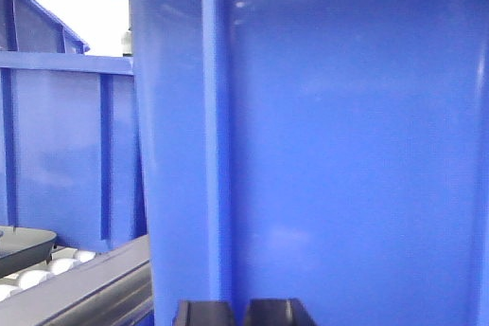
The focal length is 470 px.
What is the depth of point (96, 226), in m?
0.440
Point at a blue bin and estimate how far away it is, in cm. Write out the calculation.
Position in the image: (35, 146)
Opposite edges: (37, 54), (37, 227)
Apparent size = 227 - 54 = 173 px
Physical size: about 16.3 cm
Distance from the camera = focal length * physical size / apparent size = 470 * 16.3 / 173 = 44.3 cm
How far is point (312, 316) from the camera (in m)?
0.157
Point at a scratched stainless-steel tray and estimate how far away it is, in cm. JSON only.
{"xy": [25, 247], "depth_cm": 42.4}
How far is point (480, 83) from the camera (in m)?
0.125
